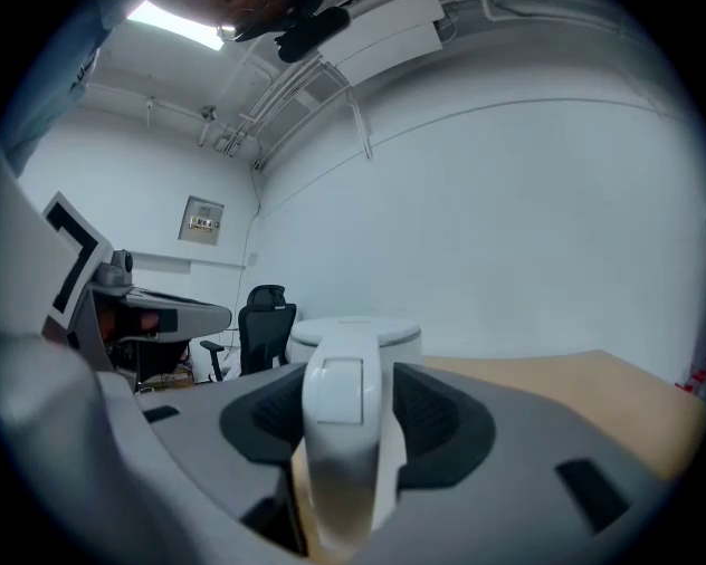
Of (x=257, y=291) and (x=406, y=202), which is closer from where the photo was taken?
(x=406, y=202)

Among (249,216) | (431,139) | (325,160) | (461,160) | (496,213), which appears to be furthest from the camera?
(249,216)

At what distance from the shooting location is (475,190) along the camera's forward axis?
61.3 centimetres

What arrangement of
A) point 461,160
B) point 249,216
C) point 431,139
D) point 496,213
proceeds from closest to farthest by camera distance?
point 496,213 → point 461,160 → point 431,139 → point 249,216

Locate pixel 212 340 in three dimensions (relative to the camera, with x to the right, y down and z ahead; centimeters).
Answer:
(-150.5, 61.8, 146.5)

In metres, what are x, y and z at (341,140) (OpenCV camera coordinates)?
(-0.098, -1.160, 1.136)

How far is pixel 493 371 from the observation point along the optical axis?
0.492 meters

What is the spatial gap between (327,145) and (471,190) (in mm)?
1238

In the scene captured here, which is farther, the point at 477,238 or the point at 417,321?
the point at 417,321

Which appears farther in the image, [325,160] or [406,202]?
[325,160]

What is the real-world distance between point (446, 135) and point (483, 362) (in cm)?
114.1

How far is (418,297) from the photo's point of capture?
76.3 centimetres

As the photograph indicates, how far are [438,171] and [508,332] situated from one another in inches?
32.04

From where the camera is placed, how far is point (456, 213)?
26.31 inches

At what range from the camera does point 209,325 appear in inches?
4.80

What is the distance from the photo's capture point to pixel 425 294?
29.36 inches

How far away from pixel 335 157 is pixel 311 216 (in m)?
0.508

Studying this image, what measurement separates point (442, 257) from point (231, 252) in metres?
2.045

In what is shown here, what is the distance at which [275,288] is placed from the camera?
1031 mm

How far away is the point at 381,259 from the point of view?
88.8 centimetres

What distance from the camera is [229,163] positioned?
1.593 m

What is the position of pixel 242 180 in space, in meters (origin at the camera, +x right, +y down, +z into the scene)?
(-1.404, -1.301, 1.743)

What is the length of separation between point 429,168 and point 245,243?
1987 millimetres
